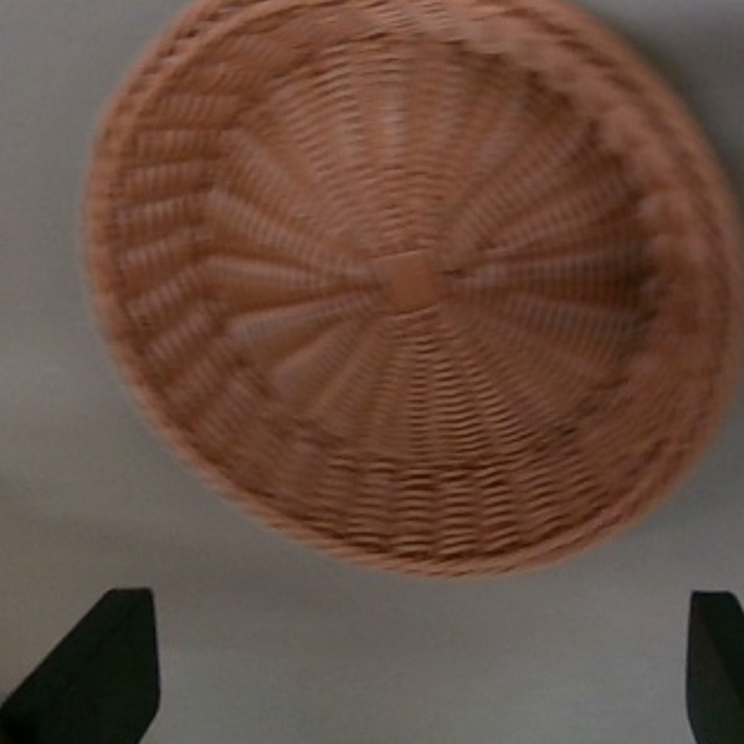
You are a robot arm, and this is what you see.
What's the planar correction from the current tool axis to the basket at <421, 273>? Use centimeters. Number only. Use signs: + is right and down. (-2.2, -2.7)
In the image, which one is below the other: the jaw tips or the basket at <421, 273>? the jaw tips
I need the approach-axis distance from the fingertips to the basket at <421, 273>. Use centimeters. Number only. 27.3
